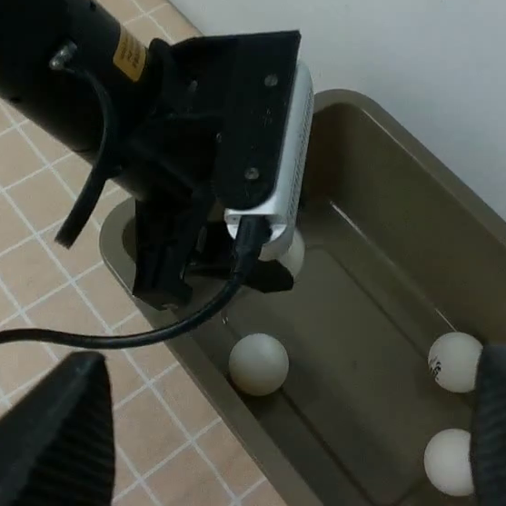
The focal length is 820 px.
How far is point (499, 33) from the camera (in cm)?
48.0
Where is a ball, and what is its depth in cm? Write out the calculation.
Pixel: (256, 363)
Edges: (258, 333), (258, 395)
Apparent size = 395 - 333 = 62 px
True size ≈ 4.1 cm
Depth = focal length * true size / apparent size = 820 * 4.1 / 62 = 54.2 cm
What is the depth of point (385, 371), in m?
0.58
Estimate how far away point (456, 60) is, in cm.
51.7
